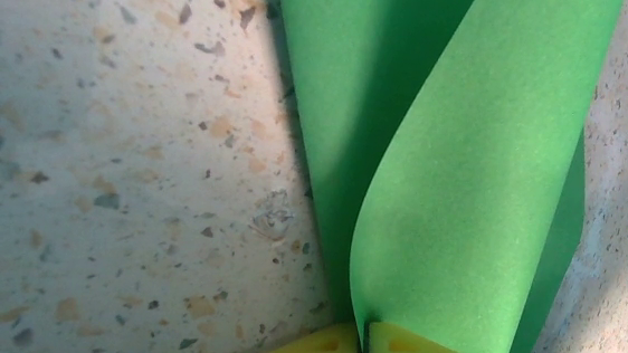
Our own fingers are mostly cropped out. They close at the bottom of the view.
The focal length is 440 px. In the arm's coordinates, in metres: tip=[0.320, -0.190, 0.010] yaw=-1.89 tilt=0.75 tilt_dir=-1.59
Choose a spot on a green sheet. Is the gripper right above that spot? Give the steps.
Green sheet: at (445, 59)
Going straight down, the gripper lands at: (354, 340)
Gap right in the image ≈ 0.006 m
Gap up in the image ≈ 0.059 m
Image right, in the arm's axes = (cos(yaw), sin(yaw)) = (cos(-1.89), sin(-1.89)) = (-0.314, -0.949)
Image up, in the arm's axes = (-sin(yaw), cos(yaw)) = (0.949, -0.314)
Move = gap right * image right + gap up * image up = 0.006 * (-0.314, -0.949) + 0.059 * (0.949, -0.314) = (0.054, -0.024) m
Goal = tip + move = (0.320, -0.190) + (0.054, -0.024) = (0.374, -0.214) m
Distance to move = sqrt(0.054^2 + (-0.024)^2) = 0.059 m
Lined up (within 0.02 m)? 0.059 >= 0.02, so no
